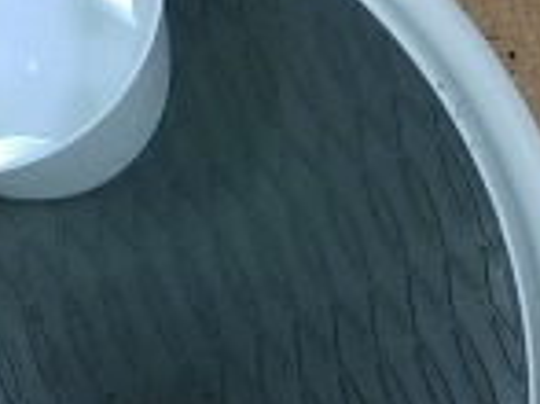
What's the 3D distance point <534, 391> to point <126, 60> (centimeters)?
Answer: roughly 12.6 centimeters
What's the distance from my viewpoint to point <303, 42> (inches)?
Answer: roughly 11.2 inches
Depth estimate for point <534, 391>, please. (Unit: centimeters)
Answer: roughly 27.3 centimeters
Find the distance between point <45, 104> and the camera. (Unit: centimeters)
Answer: roughly 26.8 centimeters
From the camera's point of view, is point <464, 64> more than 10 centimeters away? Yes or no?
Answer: yes
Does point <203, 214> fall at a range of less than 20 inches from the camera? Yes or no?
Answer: yes
